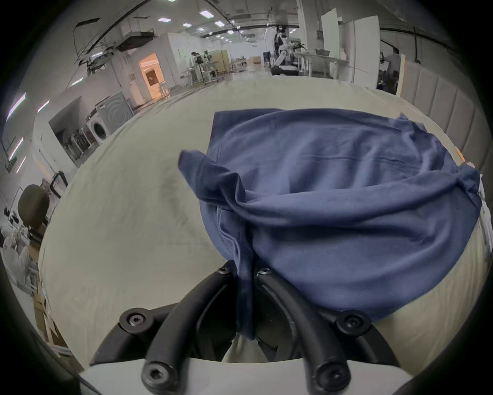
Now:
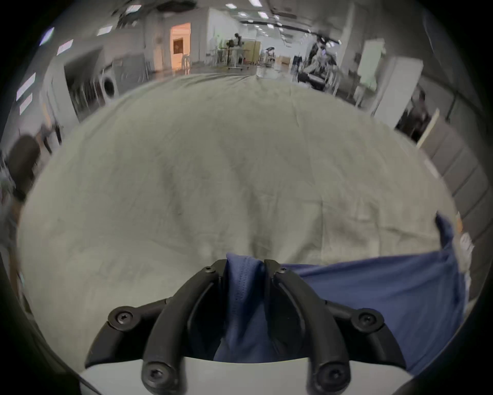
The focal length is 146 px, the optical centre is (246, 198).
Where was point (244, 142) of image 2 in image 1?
[212, 125]
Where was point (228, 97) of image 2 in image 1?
[201, 104]
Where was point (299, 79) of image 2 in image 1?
[273, 74]
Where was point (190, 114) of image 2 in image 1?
[174, 123]
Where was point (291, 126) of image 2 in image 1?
[250, 106]
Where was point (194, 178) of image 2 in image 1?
[180, 152]
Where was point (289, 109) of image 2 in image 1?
[251, 96]
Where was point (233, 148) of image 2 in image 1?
[205, 130]
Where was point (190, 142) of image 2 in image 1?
[176, 137]
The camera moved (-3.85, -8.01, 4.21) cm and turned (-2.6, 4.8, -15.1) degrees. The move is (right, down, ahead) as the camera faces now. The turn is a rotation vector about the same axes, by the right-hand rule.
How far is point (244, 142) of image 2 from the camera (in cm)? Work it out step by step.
In image 1: (212, 125)
Lens distortion: too large to triangulate
Estimated depth ≈ 18.3 cm
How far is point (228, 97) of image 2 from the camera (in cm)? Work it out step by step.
In image 1: (201, 104)
Lens distortion: too large to triangulate
Estimated depth ≈ 29.5 cm
